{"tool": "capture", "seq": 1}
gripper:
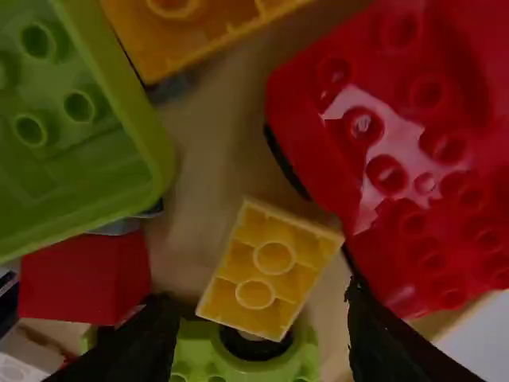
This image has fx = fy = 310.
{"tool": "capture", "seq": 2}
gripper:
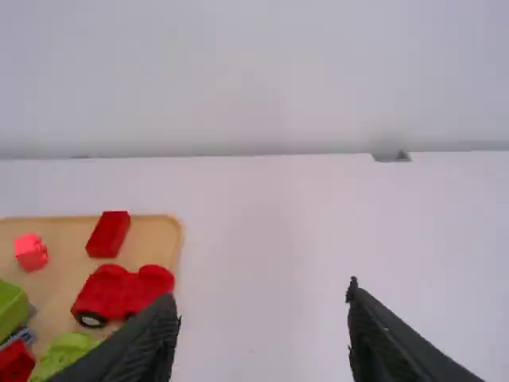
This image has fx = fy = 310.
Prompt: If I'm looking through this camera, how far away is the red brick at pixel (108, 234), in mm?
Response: 382

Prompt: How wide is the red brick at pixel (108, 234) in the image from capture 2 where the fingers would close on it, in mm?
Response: 38

